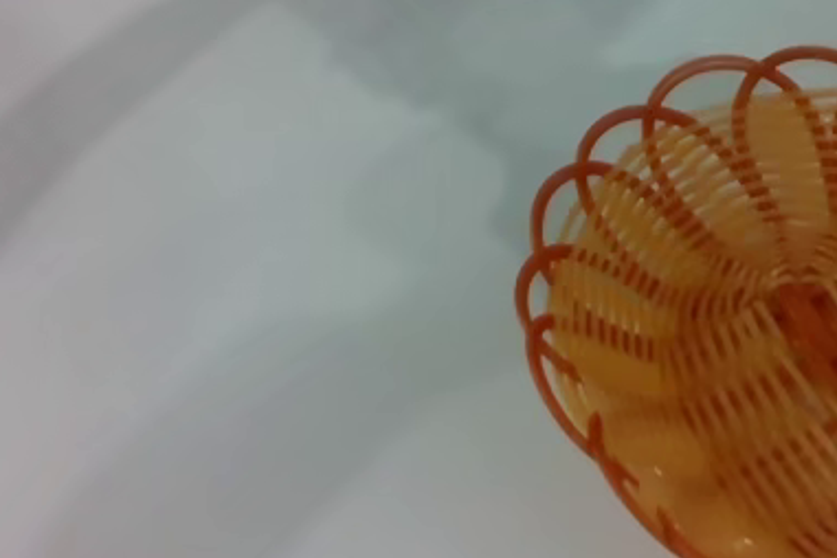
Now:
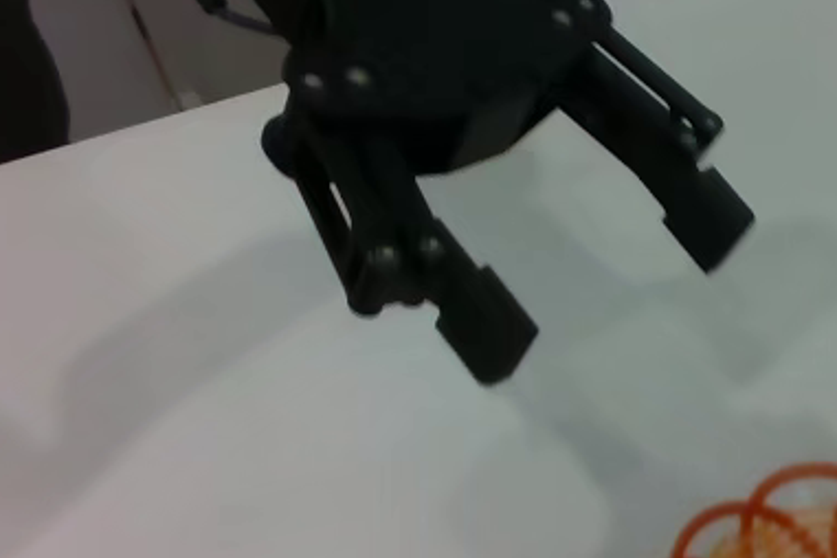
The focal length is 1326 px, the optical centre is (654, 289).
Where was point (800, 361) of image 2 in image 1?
[713, 30]
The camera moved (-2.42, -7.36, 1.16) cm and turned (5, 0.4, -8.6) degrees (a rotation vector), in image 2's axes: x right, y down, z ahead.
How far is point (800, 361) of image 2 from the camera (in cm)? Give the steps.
In image 1: (713, 30)
Lens distortion: small
With the camera's turn undone = (713, 30) rotated by (-5, -0.4, 8.6) degrees = (732, 159)
Disparity in y = 159 - 361 = -202 px
Pixels from centre = 159 - 289 = -130 px
Depth = (focal length × move down - pixels from centre × move ahead) / disparity = (1326 × (-7.36) - (-130) × 1.16) / (-202) = (-9759.36 - (-150.8)) / (-202) = -9608.56 / (-202) = 47.6 cm
